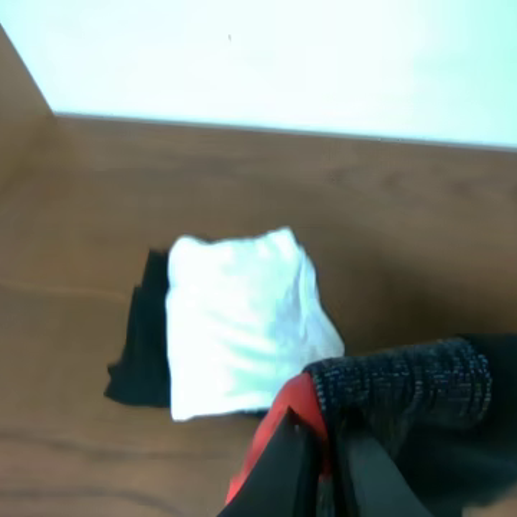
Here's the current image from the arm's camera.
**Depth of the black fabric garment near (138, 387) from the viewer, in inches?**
20.3 in

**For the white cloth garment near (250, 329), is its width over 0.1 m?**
yes

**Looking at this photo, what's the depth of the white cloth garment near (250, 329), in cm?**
53.3 cm

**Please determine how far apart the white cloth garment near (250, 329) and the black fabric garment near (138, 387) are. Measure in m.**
0.138 m

